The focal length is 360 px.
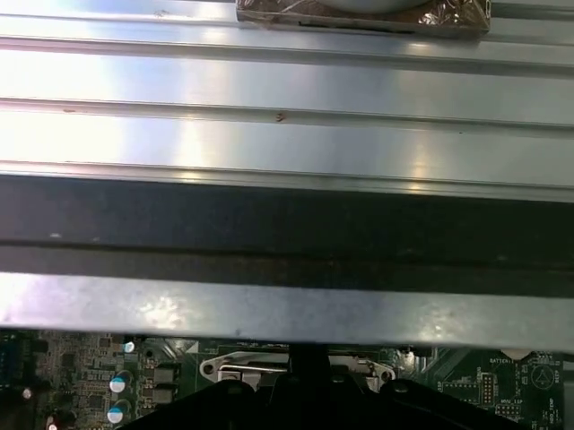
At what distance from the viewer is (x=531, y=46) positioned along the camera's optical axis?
0.23 metres

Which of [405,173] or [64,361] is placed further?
[405,173]

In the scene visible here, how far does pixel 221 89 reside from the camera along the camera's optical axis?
224 mm

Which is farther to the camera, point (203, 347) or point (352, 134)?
point (352, 134)

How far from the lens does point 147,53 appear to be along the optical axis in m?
0.22

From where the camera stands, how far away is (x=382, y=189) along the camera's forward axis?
0.732 feet

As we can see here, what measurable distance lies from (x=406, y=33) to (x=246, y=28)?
103mm

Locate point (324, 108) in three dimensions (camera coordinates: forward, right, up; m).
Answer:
(0.224, 0.025, 0.070)

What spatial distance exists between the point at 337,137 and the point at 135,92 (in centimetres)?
13.0

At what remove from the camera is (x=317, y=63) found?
0.744 ft

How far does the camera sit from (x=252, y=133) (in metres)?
0.22

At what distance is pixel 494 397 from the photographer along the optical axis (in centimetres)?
18.8

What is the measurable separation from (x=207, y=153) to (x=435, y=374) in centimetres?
18.2

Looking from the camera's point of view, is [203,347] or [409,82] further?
[409,82]

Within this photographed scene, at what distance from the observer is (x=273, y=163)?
22.3 cm

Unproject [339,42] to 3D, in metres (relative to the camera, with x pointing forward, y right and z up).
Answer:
(0.227, 0.035, 0.113)

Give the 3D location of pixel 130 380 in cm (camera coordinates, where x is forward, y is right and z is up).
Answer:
(18.4, -8.1, -8.4)

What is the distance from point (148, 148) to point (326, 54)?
127 mm

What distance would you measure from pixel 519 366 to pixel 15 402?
260 millimetres

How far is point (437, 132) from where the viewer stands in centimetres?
22.5

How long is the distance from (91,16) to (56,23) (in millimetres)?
23
